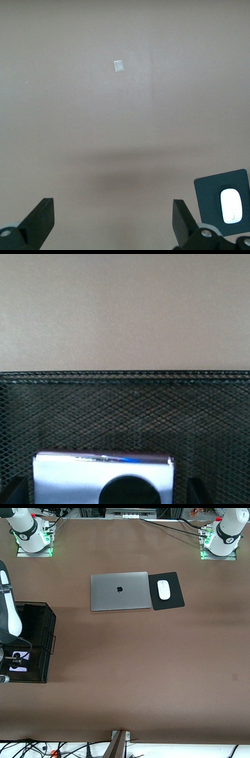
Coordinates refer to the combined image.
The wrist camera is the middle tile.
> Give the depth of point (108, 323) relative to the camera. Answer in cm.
~22.0 centimeters
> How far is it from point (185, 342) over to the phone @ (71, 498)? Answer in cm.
~14.1 centimeters
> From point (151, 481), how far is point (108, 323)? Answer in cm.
~13.2 centimeters
